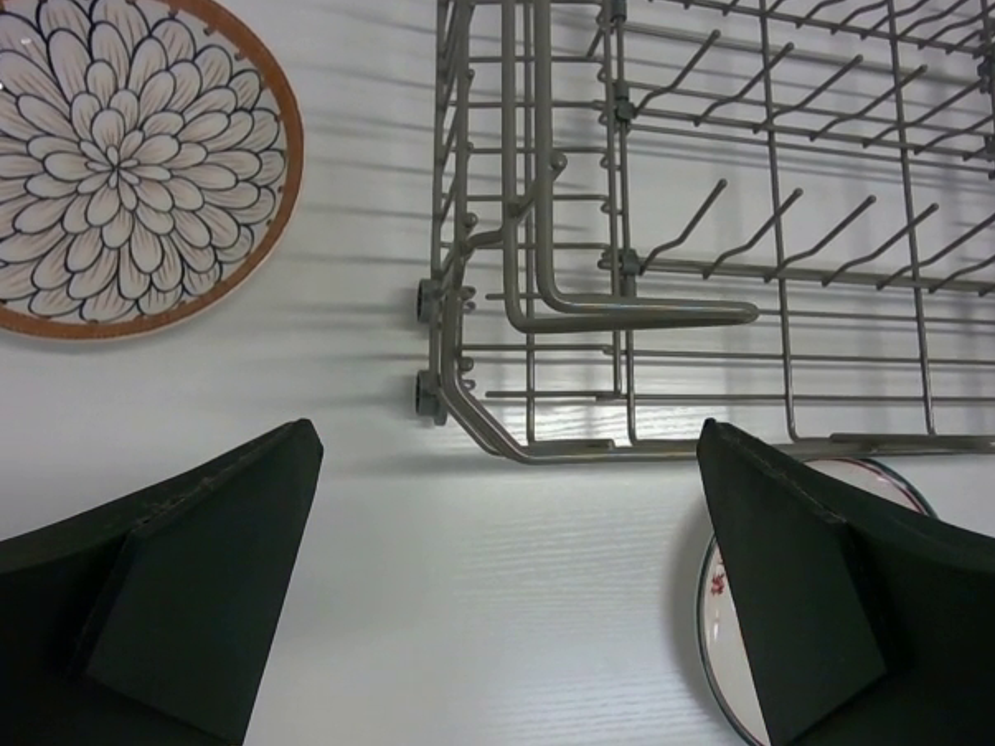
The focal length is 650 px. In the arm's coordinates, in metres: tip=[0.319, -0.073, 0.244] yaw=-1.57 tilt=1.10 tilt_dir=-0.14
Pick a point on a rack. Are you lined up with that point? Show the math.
Rack: pixel (842, 118)
Where the gripper would land if it went straight down: (417, 471)
Error right in the picture ≈ 0.295 m
Error up in the picture ≈ 0.250 m
Picture right, in the arm's axes = (cos(yaw), sin(yaw)) = (cos(-1.57), sin(-1.57)) = (0.001, -1.000)
Picture up, in the arm's axes = (-sin(yaw), cos(yaw)) = (1.000, 0.001)
Move = error right × picture right + error up × picture up = 0.295 × (0.001, -1.000) + 0.250 × (1.000, 0.001) = (0.250, -0.295) m
Goal = tip + move = (0.319, -0.073) + (0.250, -0.295) = (0.569, -0.368) m
Distance to move = √(0.250² + (-0.295)²) = 0.387 m
Lined up (within 0.02 m)? 0.387 ≥ 0.02, so no
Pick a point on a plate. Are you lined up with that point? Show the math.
Plate: pixel (723, 657)
Where the gripper would land if it went straight down: (417, 471)
Error right in the picture ≈ 0.191 m
Error up in the picture ≈ -0.115 m
Picture right, in the arm's axes = (cos(yaw), sin(yaw)) = (cos(-1.57), sin(-1.57)) = (0.001, -1.000)
Picture up, in the arm's axes = (-sin(yaw), cos(yaw)) = (1.000, 0.001)
Move = error right × picture right + error up × picture up = 0.191 × (0.001, -1.000) + (-0.115) × (1.000, 0.001) = (-0.115, -0.191) m
Goal = tip + move = (0.319, -0.073) + (-0.115, -0.191) = (0.204, -0.264) m
Distance to move = √((-0.115)² + (-0.191)²) = 0.223 m
Lined up (within 0.02 m)? 0.223 ≥ 0.02, so no
